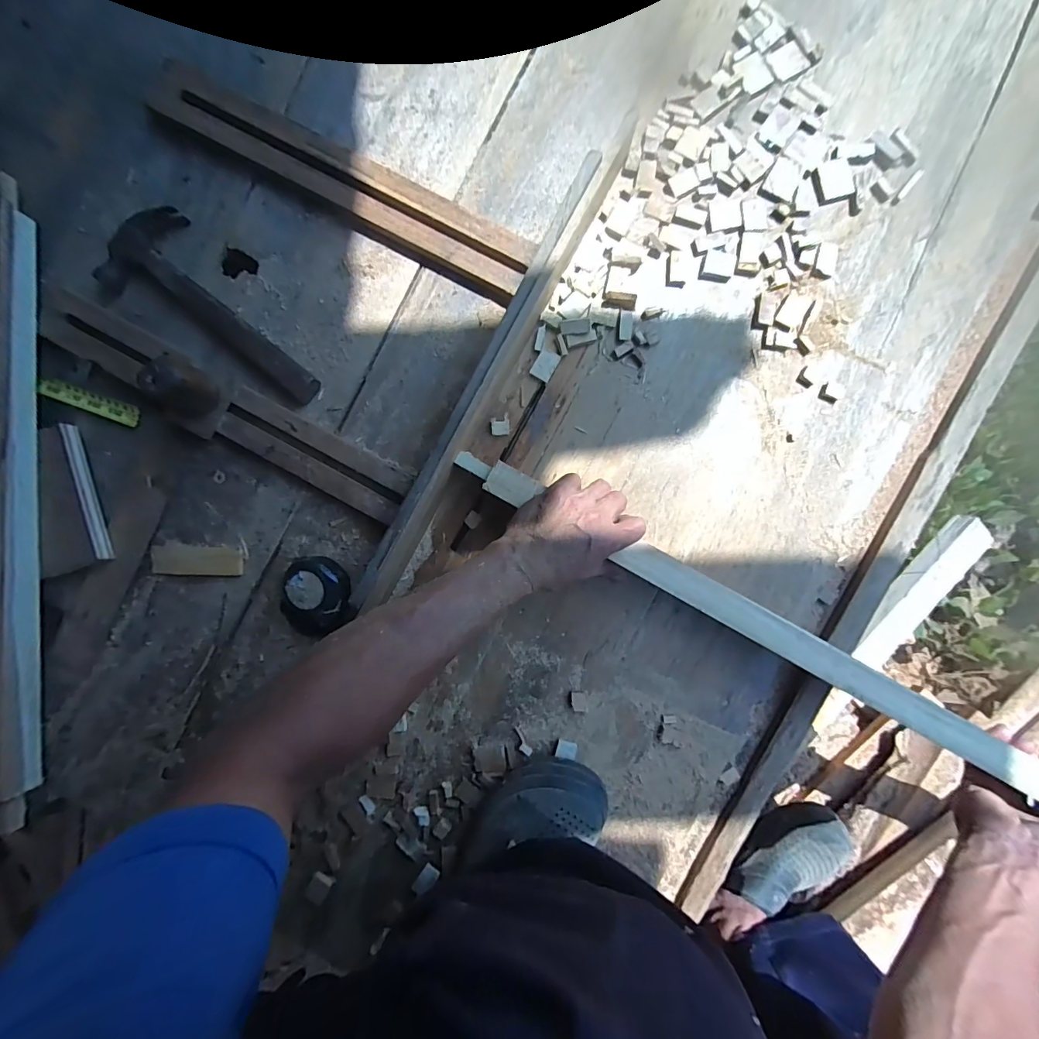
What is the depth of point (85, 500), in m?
0.48
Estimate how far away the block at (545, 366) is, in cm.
46.8
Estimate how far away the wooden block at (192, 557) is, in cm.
48.4
